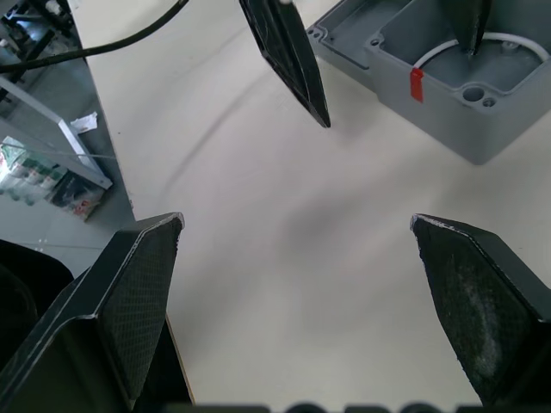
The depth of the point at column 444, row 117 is 15.6 cm.
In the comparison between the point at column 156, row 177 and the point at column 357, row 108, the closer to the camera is the point at column 357, row 108.
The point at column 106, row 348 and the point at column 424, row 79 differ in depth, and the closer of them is the point at column 106, row 348.
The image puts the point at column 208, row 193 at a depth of 23.0 cm.
